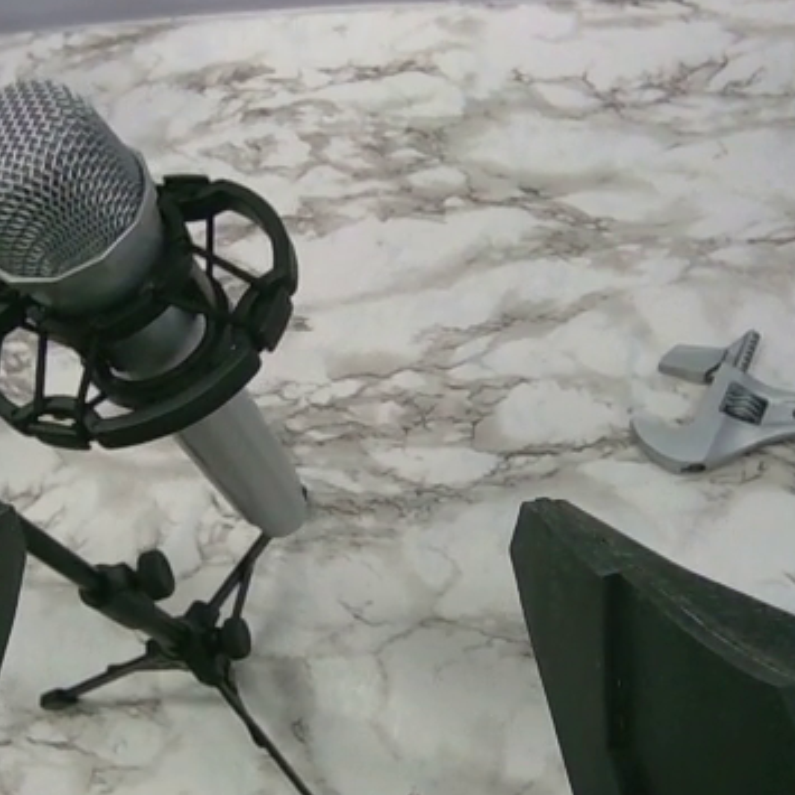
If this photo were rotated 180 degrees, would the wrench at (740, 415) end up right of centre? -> no
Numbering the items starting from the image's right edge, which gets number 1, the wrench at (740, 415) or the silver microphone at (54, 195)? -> the wrench
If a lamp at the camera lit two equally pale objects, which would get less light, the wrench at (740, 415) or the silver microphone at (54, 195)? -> the wrench
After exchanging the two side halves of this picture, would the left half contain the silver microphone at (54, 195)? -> no
